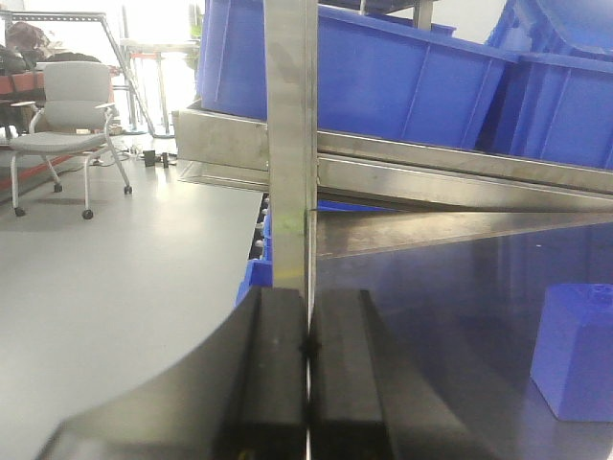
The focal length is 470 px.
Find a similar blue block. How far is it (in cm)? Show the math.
Position in the image: (571, 373)
Edge pixels: (571, 284), (571, 420)
Size in the image = 420 - 284 = 136 px
Physical size ≈ 8.0 cm
Distance = focal length · physical size / size in the image = 470 · 8.0 / 136 = 27.6 cm
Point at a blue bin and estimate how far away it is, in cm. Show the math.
Position in the image: (556, 115)
Edge pixels: (551, 160), (565, 56)
Size in the image = √((565 - 551)² + (160 - 56)²) = 105 px
Physical size ≈ 14.3 cm
Distance = focal length · physical size / size in the image = 470 · 14.3 / 105 = 64.0 cm
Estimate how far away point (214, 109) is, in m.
0.67
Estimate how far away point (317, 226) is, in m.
0.57
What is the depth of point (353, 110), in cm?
70.5
